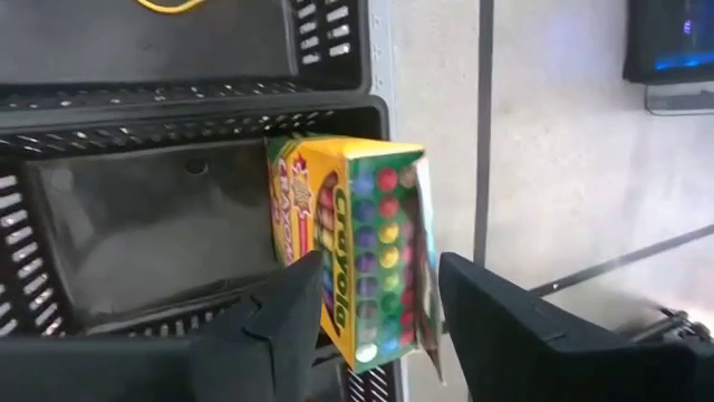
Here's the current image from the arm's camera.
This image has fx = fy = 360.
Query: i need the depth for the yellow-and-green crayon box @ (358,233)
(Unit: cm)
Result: 11
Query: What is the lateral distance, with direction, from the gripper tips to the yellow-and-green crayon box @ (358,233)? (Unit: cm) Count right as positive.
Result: -1
